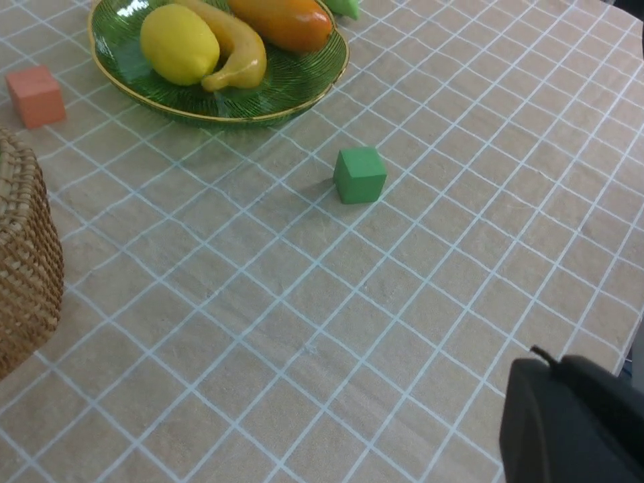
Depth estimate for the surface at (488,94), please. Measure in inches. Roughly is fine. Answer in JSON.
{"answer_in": 28}
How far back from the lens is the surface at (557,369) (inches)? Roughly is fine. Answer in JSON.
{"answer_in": 4}
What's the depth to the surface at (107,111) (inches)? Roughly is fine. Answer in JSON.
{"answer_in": 24}
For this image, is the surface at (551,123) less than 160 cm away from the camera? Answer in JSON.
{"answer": true}
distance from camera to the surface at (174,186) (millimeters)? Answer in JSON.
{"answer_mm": 550}
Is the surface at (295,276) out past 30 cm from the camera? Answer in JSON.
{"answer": true}
